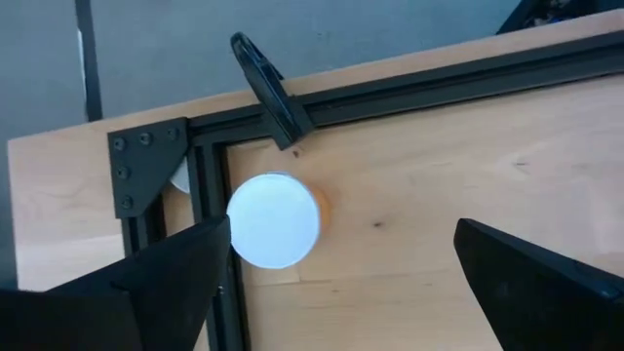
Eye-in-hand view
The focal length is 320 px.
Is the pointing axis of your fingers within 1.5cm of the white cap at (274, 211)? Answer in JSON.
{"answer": false}
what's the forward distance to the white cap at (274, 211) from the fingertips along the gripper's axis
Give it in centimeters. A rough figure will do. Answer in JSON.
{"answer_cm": 4}
